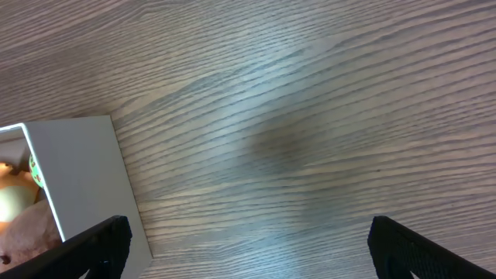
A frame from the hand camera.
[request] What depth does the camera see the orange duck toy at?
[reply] 266 mm
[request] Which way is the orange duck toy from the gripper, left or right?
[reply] left
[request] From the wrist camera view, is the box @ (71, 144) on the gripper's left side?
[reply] yes
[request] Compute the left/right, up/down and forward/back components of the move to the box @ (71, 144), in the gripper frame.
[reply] 158 mm left, 27 mm down, 130 mm forward
